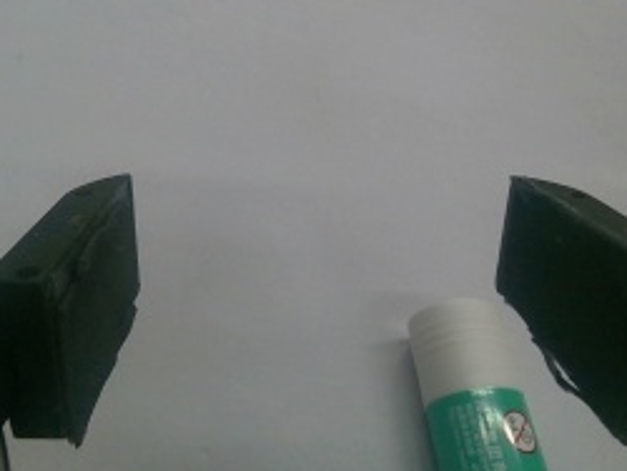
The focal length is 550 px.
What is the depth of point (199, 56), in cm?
24.2
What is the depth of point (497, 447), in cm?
13.0
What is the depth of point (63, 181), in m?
0.186
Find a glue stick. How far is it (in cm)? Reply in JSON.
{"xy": [482, 432], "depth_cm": 13.3}
